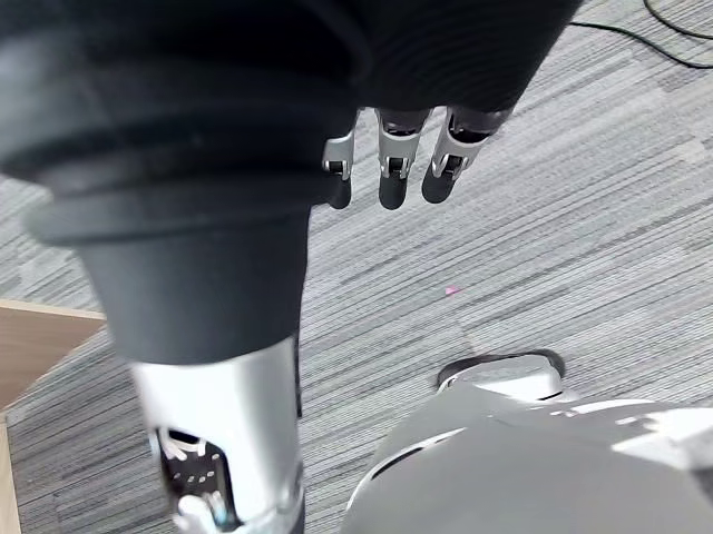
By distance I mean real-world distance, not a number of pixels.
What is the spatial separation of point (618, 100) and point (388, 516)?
741mm

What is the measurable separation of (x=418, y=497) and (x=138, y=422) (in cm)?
78.3

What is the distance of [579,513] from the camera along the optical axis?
10.3cm

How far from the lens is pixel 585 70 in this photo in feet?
1.905

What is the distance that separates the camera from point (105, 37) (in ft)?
0.129

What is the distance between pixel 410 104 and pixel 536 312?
0.561 meters

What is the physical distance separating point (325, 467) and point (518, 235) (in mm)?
531

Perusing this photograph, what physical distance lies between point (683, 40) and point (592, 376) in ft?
1.947

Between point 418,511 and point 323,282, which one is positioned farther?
point 323,282

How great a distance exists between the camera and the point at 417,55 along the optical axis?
6.0 centimetres

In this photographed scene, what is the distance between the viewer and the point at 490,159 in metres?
0.600

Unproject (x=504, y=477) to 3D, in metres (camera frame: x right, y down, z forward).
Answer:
(0.060, 0.076, 0.127)

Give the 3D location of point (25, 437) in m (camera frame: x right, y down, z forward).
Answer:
(-0.788, 0.386, 0.787)

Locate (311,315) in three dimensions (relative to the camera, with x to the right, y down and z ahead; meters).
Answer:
(-0.070, 0.069, 0.645)

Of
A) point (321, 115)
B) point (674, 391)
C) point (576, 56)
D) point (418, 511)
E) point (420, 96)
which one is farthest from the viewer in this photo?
point (576, 56)

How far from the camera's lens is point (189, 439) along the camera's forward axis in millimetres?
68

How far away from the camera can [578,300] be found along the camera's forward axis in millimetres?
531

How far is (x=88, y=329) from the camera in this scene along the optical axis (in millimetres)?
700

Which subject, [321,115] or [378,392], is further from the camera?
[378,392]

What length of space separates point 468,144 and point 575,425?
0.464ft

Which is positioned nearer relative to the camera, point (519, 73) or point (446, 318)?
point (519, 73)

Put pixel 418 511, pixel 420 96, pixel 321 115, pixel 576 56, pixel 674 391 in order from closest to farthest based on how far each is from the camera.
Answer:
1. pixel 321 115
2. pixel 420 96
3. pixel 418 511
4. pixel 674 391
5. pixel 576 56

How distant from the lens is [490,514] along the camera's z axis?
0.366 ft
